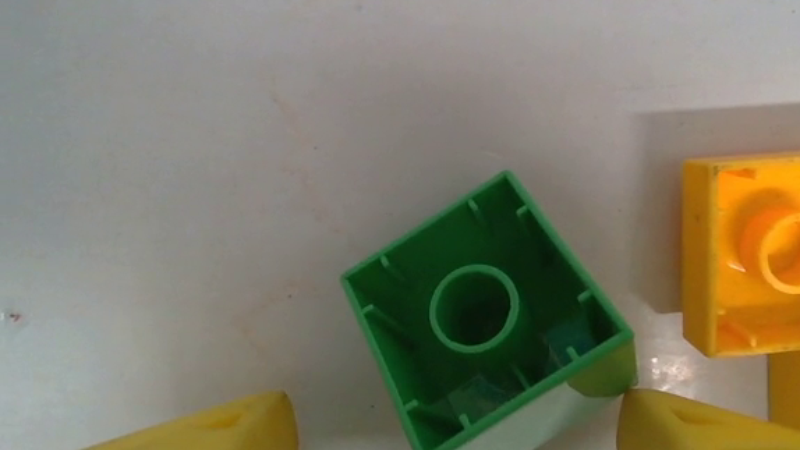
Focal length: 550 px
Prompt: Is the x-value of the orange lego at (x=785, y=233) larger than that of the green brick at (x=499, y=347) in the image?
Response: Yes.

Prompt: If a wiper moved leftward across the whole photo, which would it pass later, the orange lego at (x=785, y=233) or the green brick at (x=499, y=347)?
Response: The green brick.

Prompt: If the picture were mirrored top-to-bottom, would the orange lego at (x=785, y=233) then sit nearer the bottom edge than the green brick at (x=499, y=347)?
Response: Yes.

